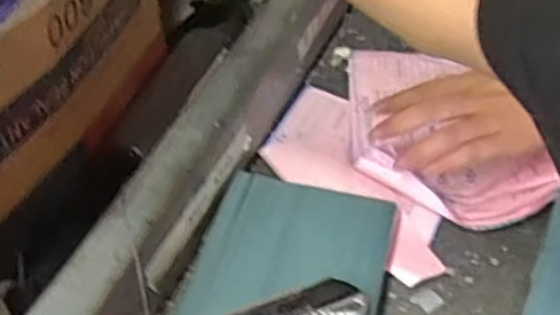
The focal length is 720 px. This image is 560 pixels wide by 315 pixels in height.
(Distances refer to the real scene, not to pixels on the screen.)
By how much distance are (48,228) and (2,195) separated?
0.076 metres

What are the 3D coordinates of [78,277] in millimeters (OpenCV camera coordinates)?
(-126, 75, 450)

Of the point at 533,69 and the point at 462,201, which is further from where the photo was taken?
the point at 462,201

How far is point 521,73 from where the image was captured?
29.3cm

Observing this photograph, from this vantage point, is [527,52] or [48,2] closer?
[527,52]

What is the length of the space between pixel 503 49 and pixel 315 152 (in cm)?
32.4

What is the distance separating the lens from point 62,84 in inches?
19.48

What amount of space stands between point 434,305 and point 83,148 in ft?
0.961

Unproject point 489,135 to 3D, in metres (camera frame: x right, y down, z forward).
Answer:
(0.144, -0.015, 0.502)

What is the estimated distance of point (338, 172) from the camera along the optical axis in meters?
0.601

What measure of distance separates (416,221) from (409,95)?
97 mm

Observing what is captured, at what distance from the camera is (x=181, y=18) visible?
0.690 m

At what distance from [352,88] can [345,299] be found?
254mm

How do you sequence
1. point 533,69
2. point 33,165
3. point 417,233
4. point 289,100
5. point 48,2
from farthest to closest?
point 289,100, point 417,233, point 33,165, point 48,2, point 533,69

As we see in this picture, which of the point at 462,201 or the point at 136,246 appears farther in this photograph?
the point at 462,201

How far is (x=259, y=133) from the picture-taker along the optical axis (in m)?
0.607

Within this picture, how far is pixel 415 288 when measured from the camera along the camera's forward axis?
528mm

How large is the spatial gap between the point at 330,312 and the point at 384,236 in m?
0.103

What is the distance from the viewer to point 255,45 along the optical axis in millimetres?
600

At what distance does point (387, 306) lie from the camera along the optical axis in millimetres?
519

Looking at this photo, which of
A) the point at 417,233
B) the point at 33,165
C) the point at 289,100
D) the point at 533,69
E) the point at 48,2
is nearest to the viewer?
the point at 533,69

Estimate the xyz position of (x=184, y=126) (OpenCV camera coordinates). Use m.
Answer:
(-0.070, -0.023, 0.533)

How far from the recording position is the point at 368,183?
59.0cm
